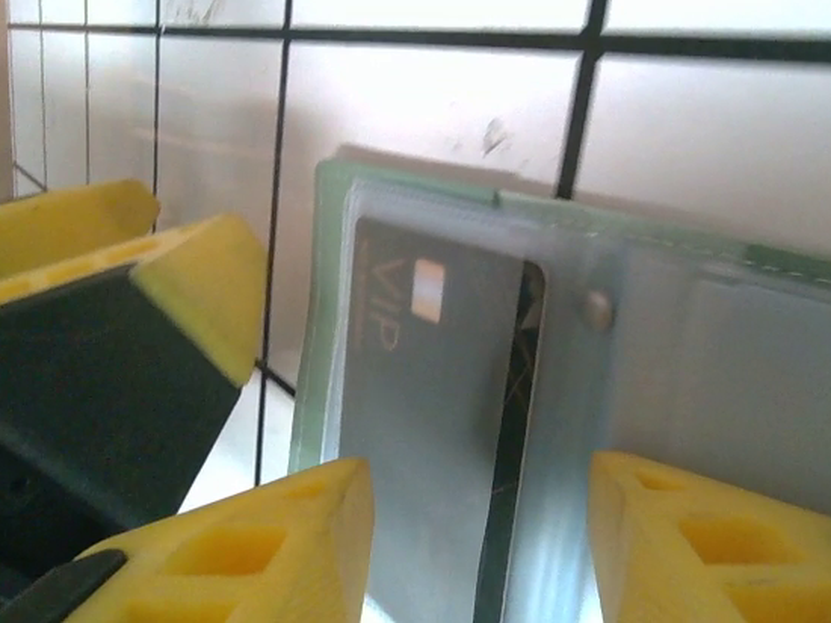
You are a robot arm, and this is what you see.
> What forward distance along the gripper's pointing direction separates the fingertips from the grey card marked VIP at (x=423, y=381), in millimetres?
approximately 35 mm
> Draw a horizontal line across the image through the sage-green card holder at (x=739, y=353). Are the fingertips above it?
no
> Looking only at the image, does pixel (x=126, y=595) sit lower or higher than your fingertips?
lower
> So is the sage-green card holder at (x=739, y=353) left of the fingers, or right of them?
right
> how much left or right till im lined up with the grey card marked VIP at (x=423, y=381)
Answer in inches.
left 0.4 in
